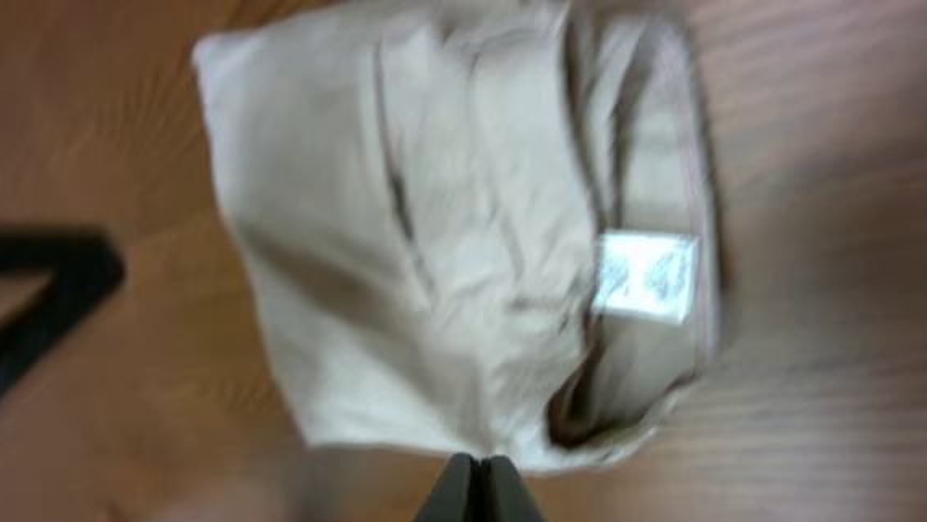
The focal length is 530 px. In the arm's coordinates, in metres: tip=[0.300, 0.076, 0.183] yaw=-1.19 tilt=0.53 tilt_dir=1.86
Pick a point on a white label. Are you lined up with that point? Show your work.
White label: pixel (647, 260)
Where the gripper would land: (673, 245)
Gap right in the picture ≈ -0.010 m
Gap up in the picture ≈ -0.008 m
Picture right, in the arm's axes = (cos(yaw), sin(yaw)) = (cos(-1.19), sin(-1.19)) = (0.372, -0.928)
Picture up, in the arm's axes = (-sin(yaw), cos(yaw)) = (0.928, 0.372)
Move = gap right × picture right + gap up × picture up = -0.010 × (0.372, -0.928) + (-0.008) × (0.928, 0.372) = (-0.011, 0.006) m
Target = tip + move = (0.300, 0.076) + (-0.011, 0.006) = (0.289, 0.082) m
Length of the move = √((-0.011)² + 0.006²) = 0.013 m
Lined up (within 0.02 m)? 0.013 < 0.02, so yes
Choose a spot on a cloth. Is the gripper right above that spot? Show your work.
Cloth: pixel (448, 135)
Where the gripper would land: (673, 245)
Gap right in the picture ≈ -0.112 m
Gap up in the picture ≈ 0.041 m
Picture right, in the arm's axes = (cos(yaw), sin(yaw)) = (cos(-1.19), sin(-1.19)) = (0.372, -0.928)
Picture up, in the arm's axes = (-sin(yaw), cos(yaw)) = (0.928, 0.372)
Move = gap right × picture right + gap up × picture up = -0.112 × (0.372, -0.928) + 0.041 × (0.928, 0.372) = (-0.004, 0.119) m
Target = tip + move = (0.300, 0.076) + (-0.004, 0.119) = (0.296, 0.195) m
Length of the move = √((-0.004)² + 0.119²) = 0.119 m
Lined up (within 0.02 m)? 0.119 ≥ 0.02, so no
